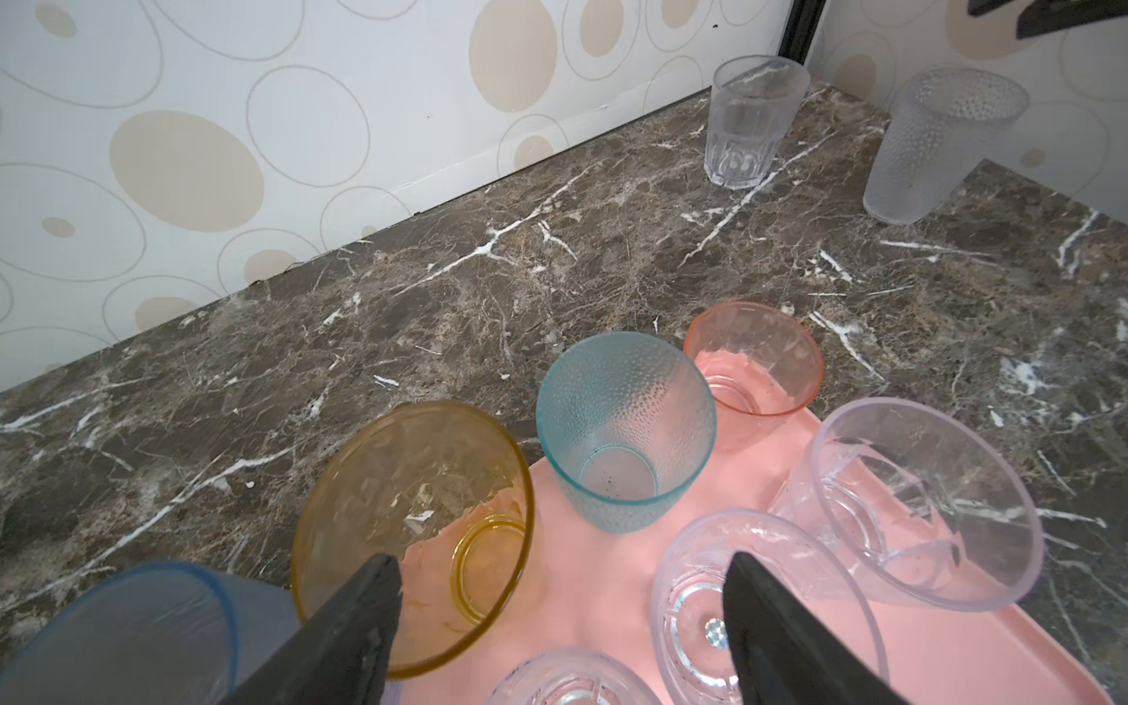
Counting pixel columns from the left edge, does the frosted tumbler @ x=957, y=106 come before the middle column? Format: JSON
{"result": "no"}
Measured horizontally, which side edge of the photo is a longer distance from the pink tray @ x=984, y=657: left or right? Format: JSON
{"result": "left"}
